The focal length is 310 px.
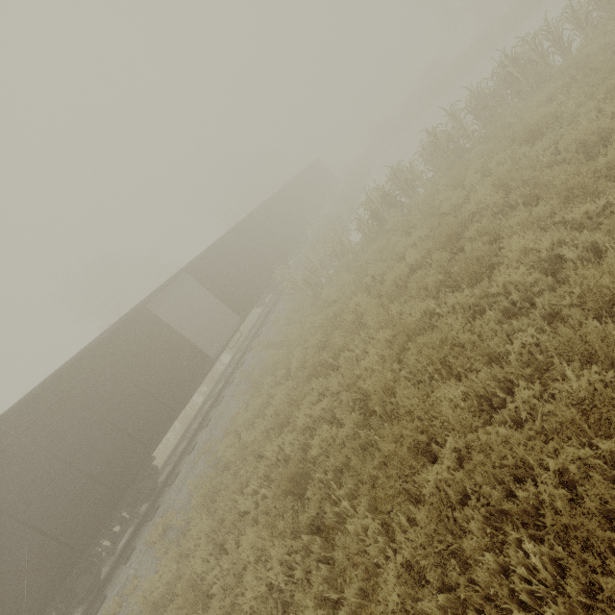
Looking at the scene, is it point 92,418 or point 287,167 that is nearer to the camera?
point 92,418

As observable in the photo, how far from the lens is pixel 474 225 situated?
653 cm

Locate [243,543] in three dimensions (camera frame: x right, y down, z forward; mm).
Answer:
(-1134, 4187, 5457)

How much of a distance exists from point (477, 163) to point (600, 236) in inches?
233

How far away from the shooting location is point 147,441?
9.49 meters

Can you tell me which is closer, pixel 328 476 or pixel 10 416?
pixel 328 476

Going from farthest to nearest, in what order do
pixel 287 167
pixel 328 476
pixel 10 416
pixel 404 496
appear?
pixel 287 167 > pixel 10 416 > pixel 328 476 > pixel 404 496

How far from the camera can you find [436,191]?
34.9ft

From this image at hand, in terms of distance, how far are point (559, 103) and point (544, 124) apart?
4.91ft

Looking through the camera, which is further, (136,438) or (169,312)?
(169,312)

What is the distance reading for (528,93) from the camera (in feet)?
33.8

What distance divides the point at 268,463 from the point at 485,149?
10.7m

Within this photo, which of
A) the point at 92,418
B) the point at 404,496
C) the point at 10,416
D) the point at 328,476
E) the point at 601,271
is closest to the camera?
the point at 601,271

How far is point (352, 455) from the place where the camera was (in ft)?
15.0

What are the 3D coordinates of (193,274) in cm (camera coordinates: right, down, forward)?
(-524, -153, 1415)

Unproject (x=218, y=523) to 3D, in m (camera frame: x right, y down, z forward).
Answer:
(-1.96, 4.76, 6.79)

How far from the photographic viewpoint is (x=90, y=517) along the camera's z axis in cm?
780

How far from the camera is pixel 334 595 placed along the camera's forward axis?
3576 mm

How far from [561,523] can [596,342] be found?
1.75 meters

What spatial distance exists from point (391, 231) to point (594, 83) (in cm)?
622

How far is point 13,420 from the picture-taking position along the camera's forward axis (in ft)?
25.6

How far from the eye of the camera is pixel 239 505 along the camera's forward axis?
633 cm
